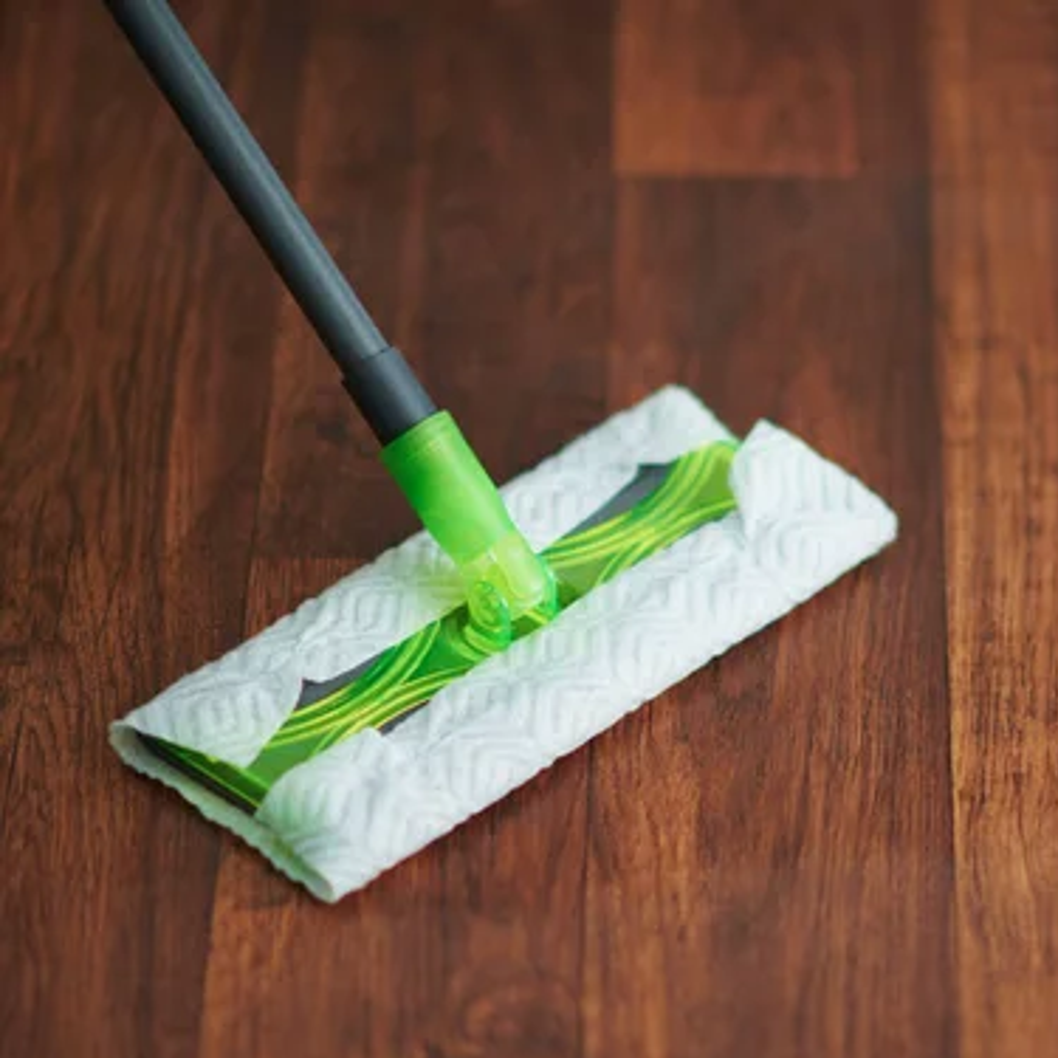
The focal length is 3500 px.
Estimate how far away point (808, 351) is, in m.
1.310
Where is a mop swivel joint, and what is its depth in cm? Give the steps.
Pixel: (472, 529)
Edge pixels: (413, 427), (523, 616)
Apparent span = √((523 − 413)² + (616 − 427)²) = 219 px
True span ≈ 7.3 cm
Distance from the camera = focal length × true span / apparent span = 3500 × 7.3 / 219 = 116.7 cm
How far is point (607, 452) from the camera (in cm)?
123.5
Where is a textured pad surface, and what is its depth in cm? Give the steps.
Pixel: (526, 678)
Edge pixels: (198, 808), (847, 475)
Apparent span = √((847 − 198)² + (808 − 475)²) = 729 px
True span ≈ 24.4 cm
Distance from the camera = focal length × true span / apparent span = 3500 × 24.4 / 729 = 117.1 cm
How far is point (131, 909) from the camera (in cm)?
113.8
